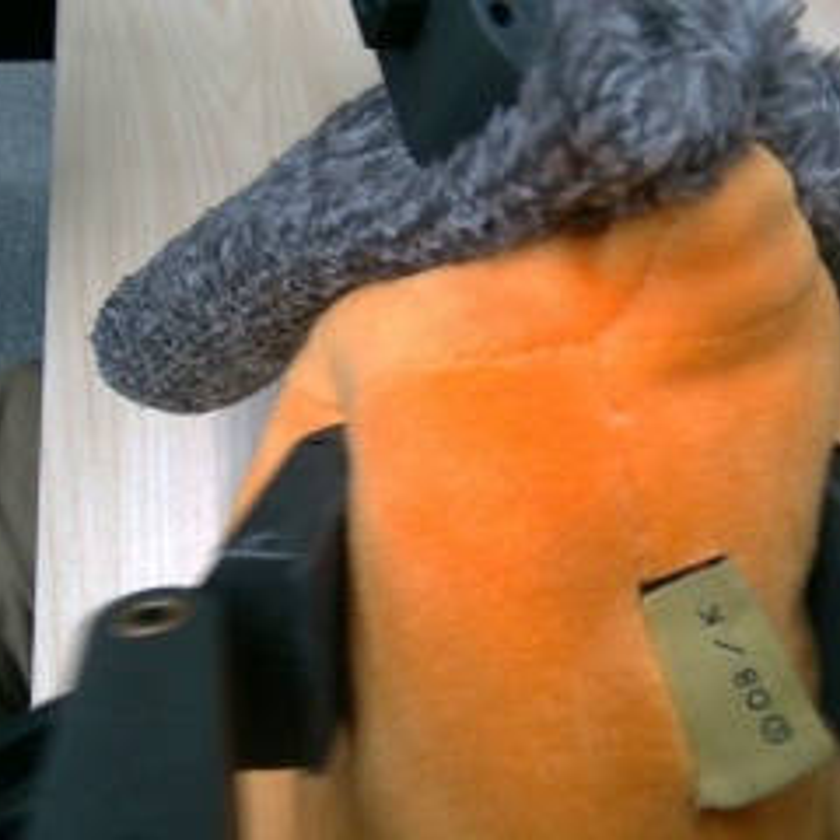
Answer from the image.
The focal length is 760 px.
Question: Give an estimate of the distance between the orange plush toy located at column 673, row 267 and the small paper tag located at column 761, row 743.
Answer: 45 mm

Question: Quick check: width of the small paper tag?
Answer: 11 mm

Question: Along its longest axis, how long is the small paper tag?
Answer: 22 mm

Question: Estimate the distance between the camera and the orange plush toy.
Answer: 67 mm

